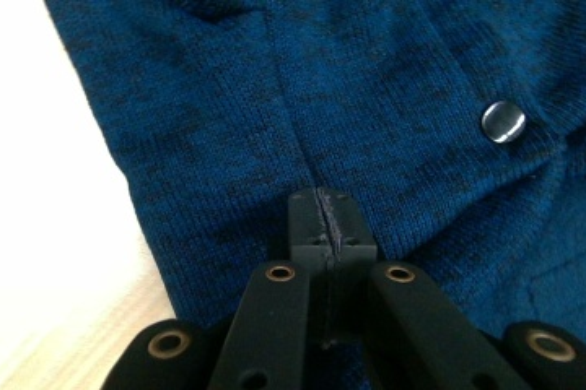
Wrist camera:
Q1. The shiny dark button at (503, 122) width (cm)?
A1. My estimate is 1.5 cm.

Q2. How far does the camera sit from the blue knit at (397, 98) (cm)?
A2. About 12.4 cm.

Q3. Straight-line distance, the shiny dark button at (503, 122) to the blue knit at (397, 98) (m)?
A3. Roughly 0.040 m.

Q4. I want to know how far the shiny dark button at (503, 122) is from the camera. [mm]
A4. Around 127 mm.

